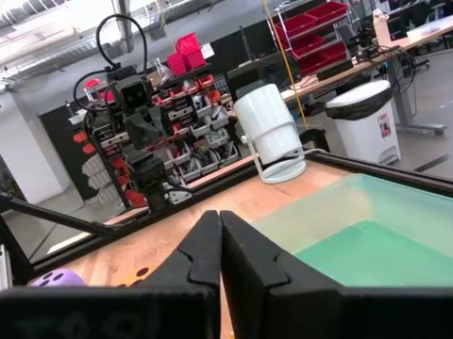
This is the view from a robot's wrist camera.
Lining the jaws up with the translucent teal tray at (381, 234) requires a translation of 23 centimeters right and 15 centimeters down.
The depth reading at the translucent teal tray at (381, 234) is 38 centimeters.
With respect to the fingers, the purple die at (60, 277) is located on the left.
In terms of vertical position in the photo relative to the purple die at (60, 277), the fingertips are further up.
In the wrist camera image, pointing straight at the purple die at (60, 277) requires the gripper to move down.
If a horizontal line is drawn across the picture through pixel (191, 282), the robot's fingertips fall above it.
